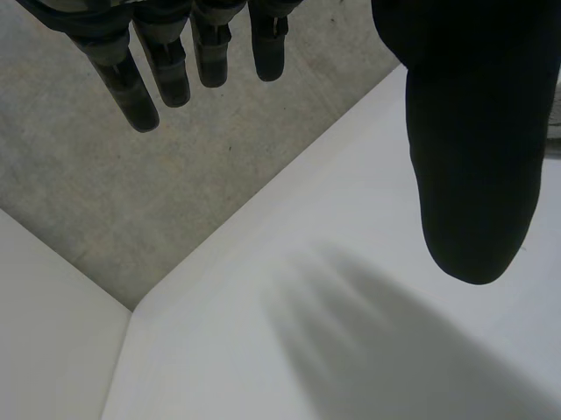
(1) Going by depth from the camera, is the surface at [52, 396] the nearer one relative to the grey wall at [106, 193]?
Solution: Yes
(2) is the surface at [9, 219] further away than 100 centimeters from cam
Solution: No
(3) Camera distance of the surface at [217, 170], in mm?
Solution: 660 millimeters
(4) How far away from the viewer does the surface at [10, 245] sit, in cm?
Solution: 52.7 centimeters
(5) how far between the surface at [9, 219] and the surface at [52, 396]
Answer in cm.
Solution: 33.9 centimeters
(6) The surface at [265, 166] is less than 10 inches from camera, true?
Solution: No
